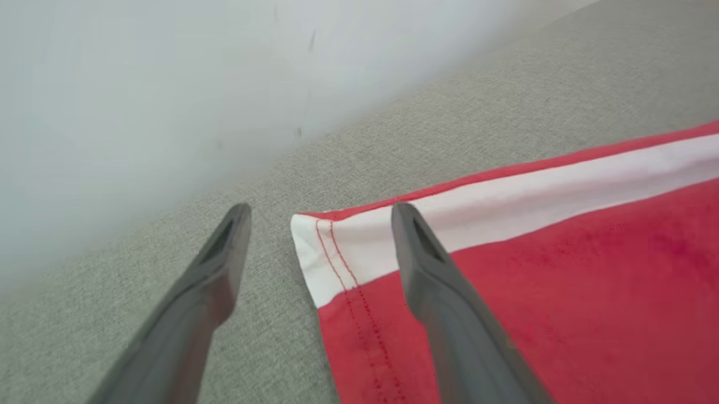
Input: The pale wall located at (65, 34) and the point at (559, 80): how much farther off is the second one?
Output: Approximately 0.063m
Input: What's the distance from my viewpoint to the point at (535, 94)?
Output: Approximately 0.255m
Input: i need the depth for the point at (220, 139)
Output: Approximately 0.326m
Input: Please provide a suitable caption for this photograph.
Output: A robotic gripper is positioned over the corner of a red and white cloth.
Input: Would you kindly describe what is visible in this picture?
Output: Two dark gripper fingers extend over a grey textured surface on which lies a red cloth with a white band along its edge, with a pale, smooth surface in the background.
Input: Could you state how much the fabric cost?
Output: The photo does not show its price.
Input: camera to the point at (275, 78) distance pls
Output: Approximately 0.340m
